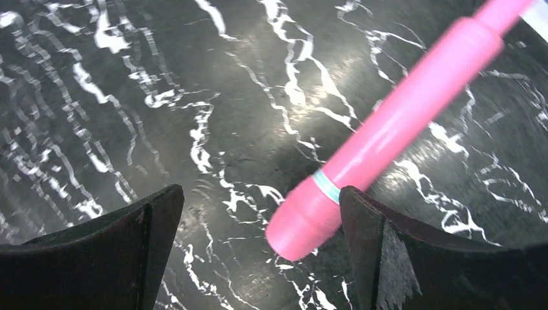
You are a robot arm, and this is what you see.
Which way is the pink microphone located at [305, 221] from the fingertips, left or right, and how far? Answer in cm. 2.9 cm to the right, approximately.
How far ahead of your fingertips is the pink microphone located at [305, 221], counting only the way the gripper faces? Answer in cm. 0.7 cm from the fingertips.
